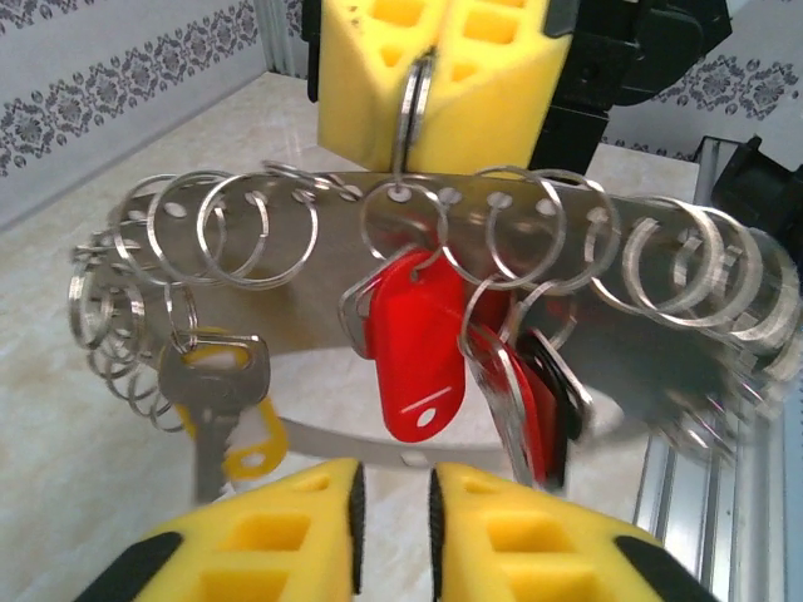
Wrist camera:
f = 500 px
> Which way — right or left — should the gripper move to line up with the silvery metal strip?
right
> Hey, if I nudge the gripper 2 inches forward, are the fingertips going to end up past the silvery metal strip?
yes
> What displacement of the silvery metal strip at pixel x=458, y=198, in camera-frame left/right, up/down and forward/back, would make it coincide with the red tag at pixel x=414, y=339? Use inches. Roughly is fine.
left: 0 inches, down: 1 inch, forward: 1 inch
